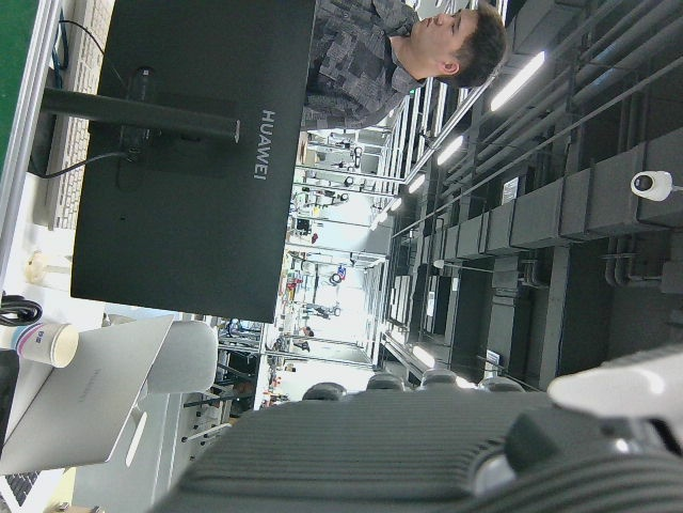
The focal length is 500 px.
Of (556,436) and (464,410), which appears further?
(464,410)

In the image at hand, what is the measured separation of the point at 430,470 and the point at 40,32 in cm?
43.7

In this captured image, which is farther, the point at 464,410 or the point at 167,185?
the point at 167,185

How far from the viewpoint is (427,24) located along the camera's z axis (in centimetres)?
124.1

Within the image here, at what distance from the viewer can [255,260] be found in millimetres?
744

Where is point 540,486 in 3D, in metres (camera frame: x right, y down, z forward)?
(0.027, 0.031, 0.068)

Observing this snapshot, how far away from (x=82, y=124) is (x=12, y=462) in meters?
0.54

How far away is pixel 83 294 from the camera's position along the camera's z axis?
2.475 feet

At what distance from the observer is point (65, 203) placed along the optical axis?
2.581 feet

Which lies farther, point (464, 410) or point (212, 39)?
point (212, 39)

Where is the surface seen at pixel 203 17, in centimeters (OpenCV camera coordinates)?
(-21.1, -36.7, 74.8)

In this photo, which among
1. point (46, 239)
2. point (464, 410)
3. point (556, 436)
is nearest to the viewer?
point (556, 436)

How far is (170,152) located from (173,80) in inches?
4.32

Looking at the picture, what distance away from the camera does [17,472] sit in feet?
2.46

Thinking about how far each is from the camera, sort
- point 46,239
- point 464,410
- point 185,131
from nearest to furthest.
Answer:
1. point 464,410
2. point 185,131
3. point 46,239

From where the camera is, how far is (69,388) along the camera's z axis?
844 millimetres

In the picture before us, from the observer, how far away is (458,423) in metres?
0.10

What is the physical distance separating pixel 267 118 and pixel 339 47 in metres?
0.63

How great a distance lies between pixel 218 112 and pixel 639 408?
0.75 metres

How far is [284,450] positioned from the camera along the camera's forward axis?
0.304 ft

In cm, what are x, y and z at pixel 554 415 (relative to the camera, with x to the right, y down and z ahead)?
(3.6, 2.6, 8.4)

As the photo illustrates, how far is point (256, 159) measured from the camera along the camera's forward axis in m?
0.74

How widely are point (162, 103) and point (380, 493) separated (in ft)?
2.55
